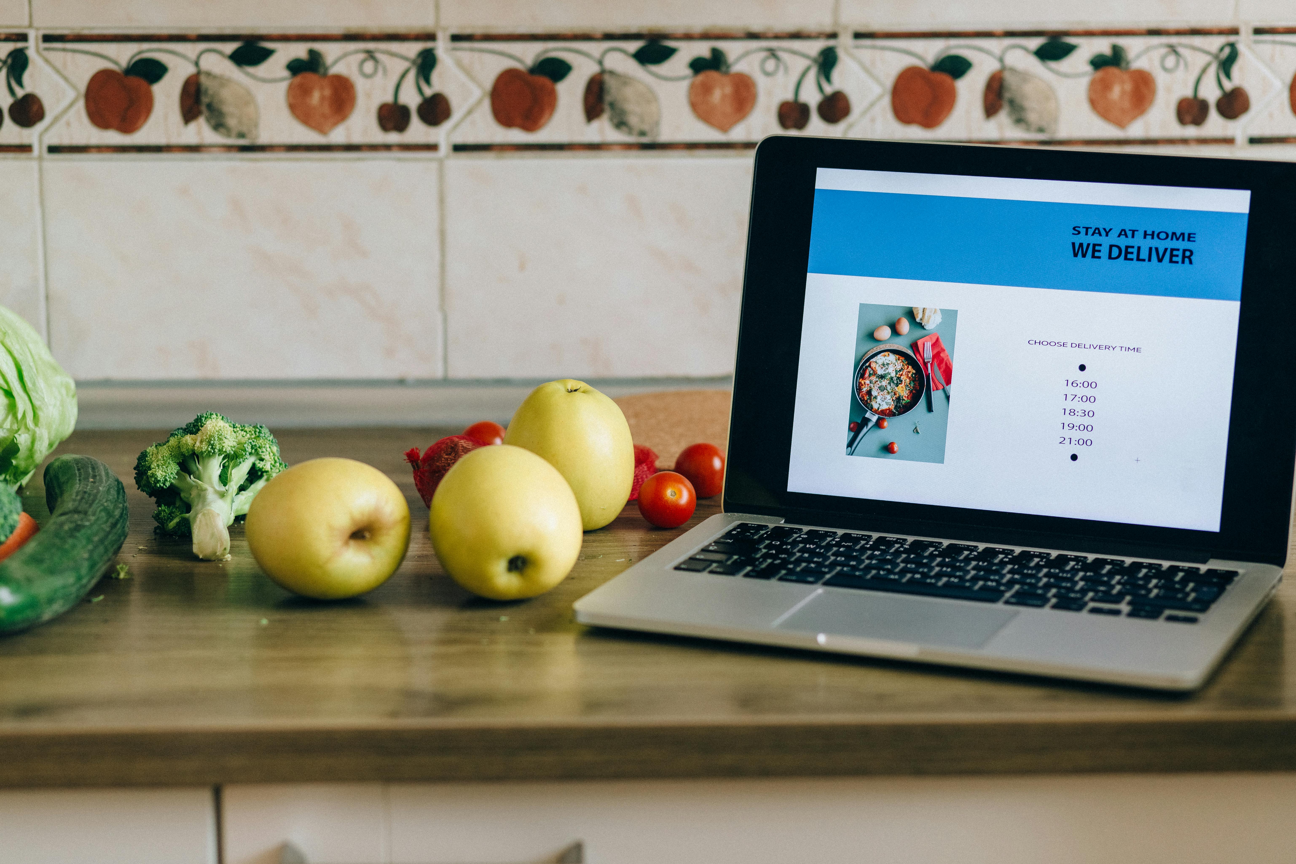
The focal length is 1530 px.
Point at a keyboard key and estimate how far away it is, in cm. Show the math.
Pixel: (915, 589)
Opposite edges: (823, 583), (1002, 597)
Size in the image = sqrt((1002 - 823)^2 + (597 - 583)^2) = 180 px
Actual size: about 8.4 cm
Depth = focal length * actual size / size in the image = 1530 * 8.4 / 180 = 71.4 cm
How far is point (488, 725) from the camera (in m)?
0.613
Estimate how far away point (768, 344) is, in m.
0.846
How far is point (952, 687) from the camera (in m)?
0.639
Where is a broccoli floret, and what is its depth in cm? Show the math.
Pixel: (206, 478)
Opposite edges: (158, 526), (263, 426)
Size in the image = sqrt((263 - 158)^2 + (526 - 426)^2) = 145 px
Actual size: about 7.9 cm
Depth = focal length * actual size / size in the image = 1530 * 7.9 / 145 = 83.4 cm
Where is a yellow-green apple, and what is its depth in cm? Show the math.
Pixel: (329, 529)
Opposite edges: (245, 531), (408, 525)
Size in the image = sqrt((408 - 245)^2 + (531 - 525)^2) = 163 px
Actual size: about 7.7 cm
Depth = focal length * actual size / size in the image = 1530 * 7.7 / 163 = 72.3 cm
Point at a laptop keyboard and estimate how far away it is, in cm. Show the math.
Pixel: (963, 573)
Opposite edges: (675, 565), (1220, 592)
Size in the image = sqrt((1220 - 675)^2 + (592 - 565)^2) = 546 px
Actual size: about 26.5 cm
Depth = focal length * actual size / size in the image = 1530 * 26.5 / 546 = 74.3 cm
